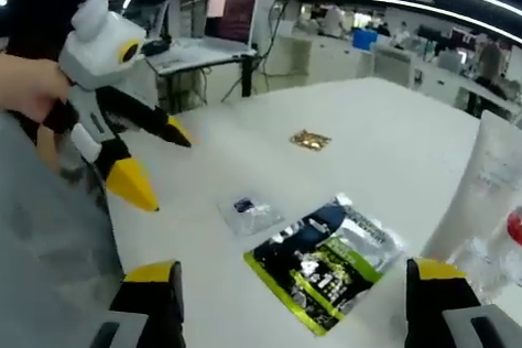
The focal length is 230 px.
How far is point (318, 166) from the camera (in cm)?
38.3
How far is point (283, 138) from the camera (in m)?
0.457
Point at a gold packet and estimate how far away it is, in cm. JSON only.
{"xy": [304, 138], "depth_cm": 46.4}
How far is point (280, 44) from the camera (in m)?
3.264
